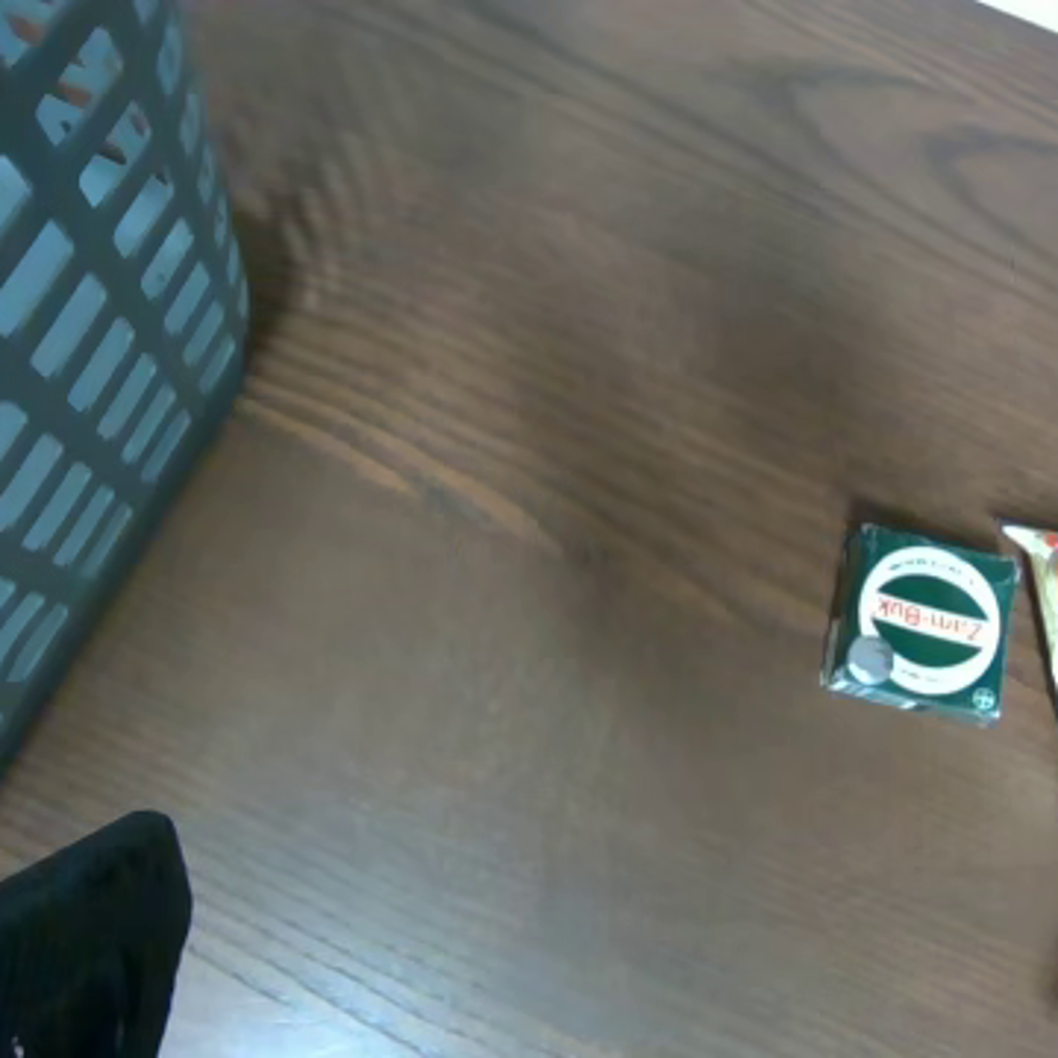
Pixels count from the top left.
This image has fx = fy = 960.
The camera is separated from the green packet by 36 cm.
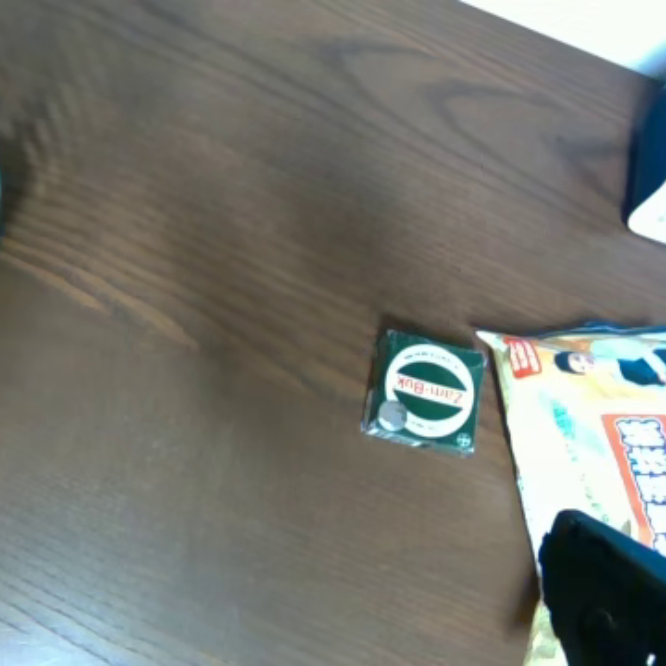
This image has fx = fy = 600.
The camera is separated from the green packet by 36 cm.
